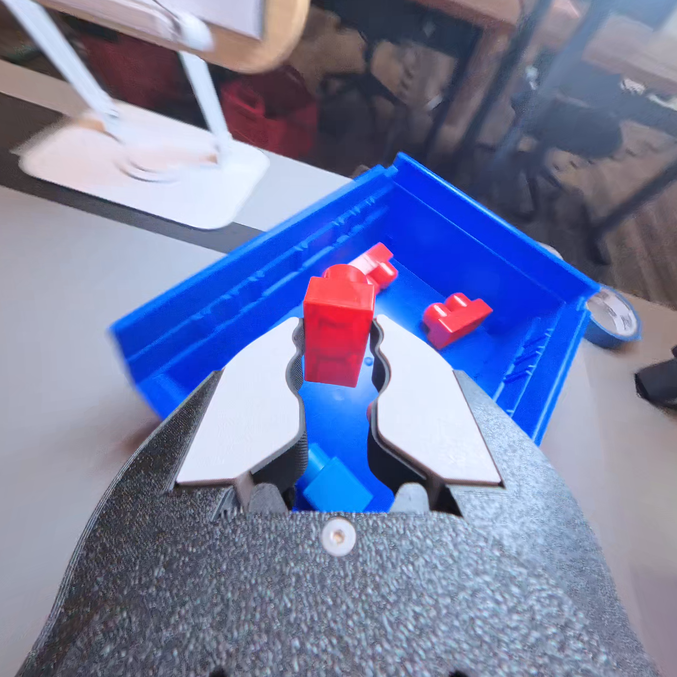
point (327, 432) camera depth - 0.24 metres.
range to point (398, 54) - 2.52 metres.
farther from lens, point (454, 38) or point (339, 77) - Point (339, 77).
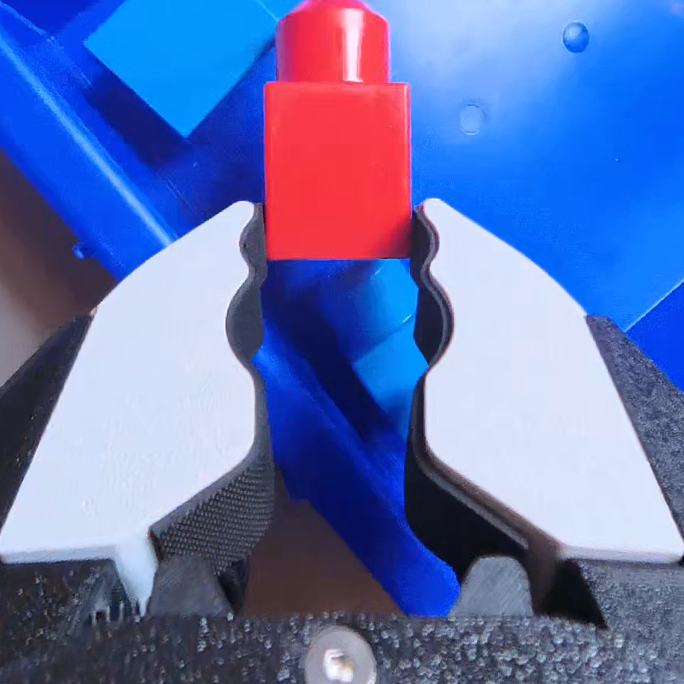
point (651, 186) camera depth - 0.20 metres.
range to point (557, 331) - 0.09 metres.
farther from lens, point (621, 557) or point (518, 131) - Point (518, 131).
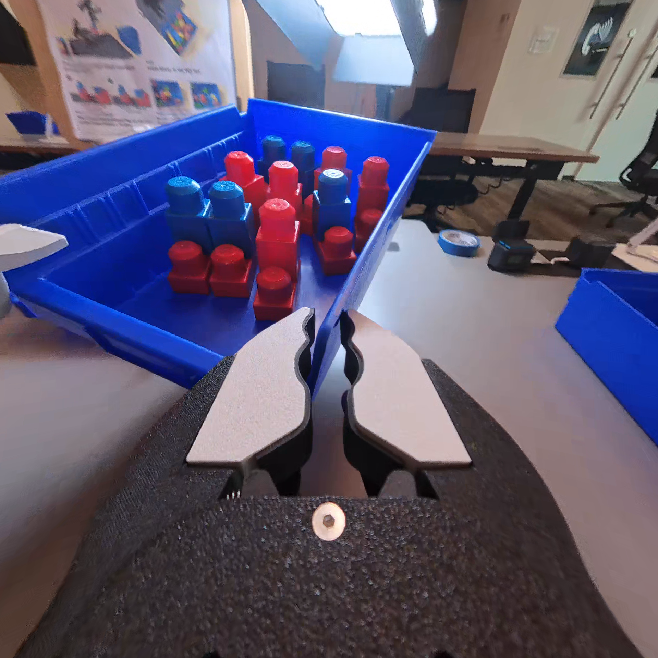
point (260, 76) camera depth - 3.78 metres.
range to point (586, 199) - 3.48 metres.
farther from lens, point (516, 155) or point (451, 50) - Point (451, 50).
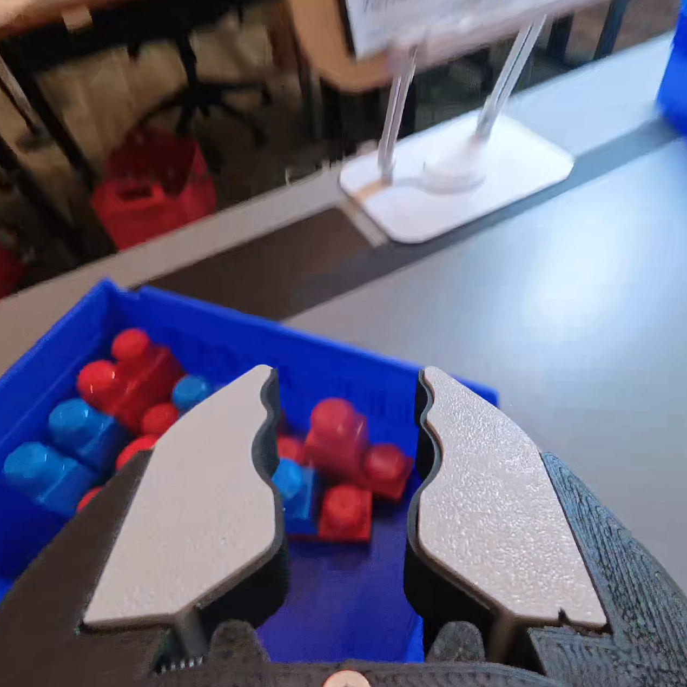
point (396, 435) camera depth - 0.29 metres.
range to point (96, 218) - 1.97 metres.
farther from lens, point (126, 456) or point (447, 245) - Point (447, 245).
